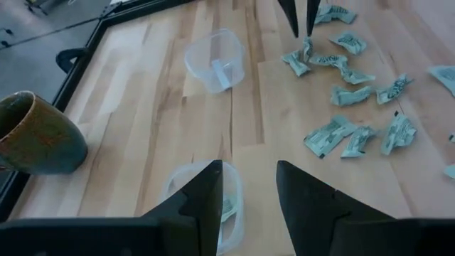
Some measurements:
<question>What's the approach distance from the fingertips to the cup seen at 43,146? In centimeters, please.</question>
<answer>17.7 cm</answer>
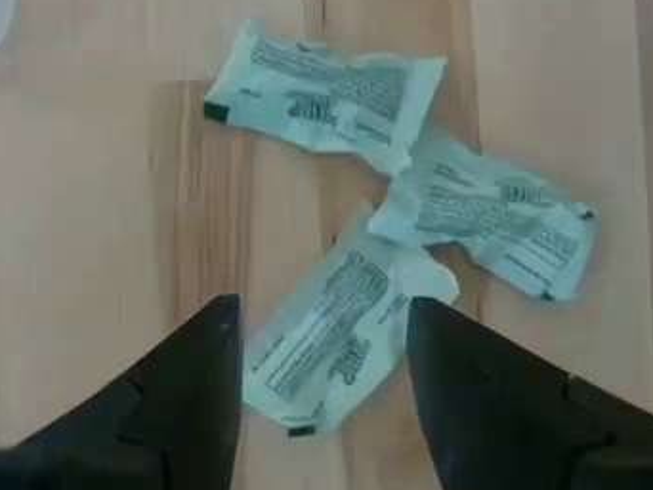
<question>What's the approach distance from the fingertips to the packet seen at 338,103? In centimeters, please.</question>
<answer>5.8 cm</answer>
